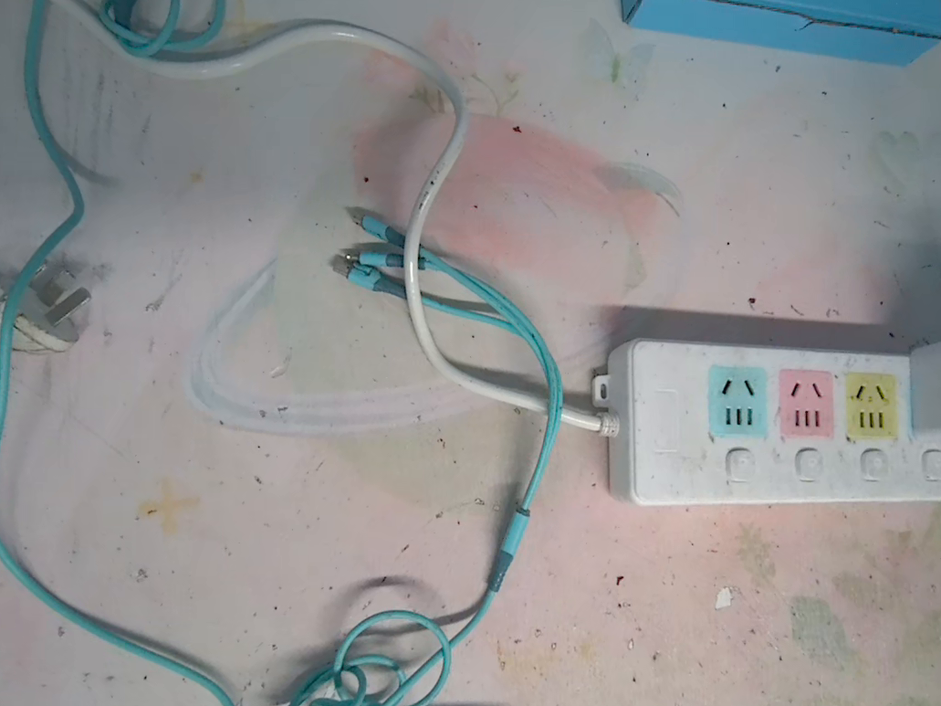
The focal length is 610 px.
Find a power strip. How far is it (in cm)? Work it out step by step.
Location: (747, 426)
Opposite edges: (814, 351), (814, 501)
Size in the image = 501 - 351 = 150 px
Physical size ≈ 7.4 cm
Distance from the camera = focal length × physical size / size in the image = 610 × 7.4 / 150 = 30.1 cm
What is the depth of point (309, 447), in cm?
28.8
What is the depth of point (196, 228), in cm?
28.0
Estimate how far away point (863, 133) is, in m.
0.381
